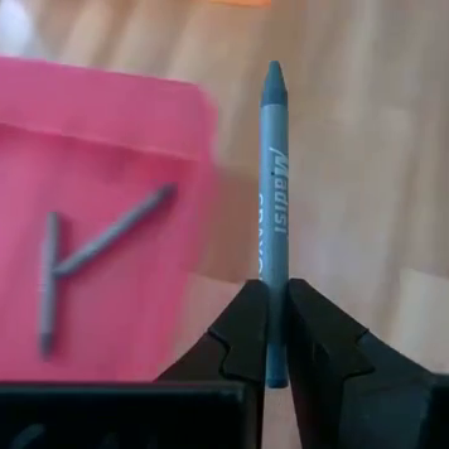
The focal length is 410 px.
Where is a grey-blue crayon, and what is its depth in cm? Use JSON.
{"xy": [52, 227], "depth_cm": 25.9}
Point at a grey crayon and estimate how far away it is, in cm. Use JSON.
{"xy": [91, 250], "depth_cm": 24.9}
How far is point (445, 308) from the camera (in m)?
0.225
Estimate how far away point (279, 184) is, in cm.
10.4
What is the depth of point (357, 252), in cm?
24.1
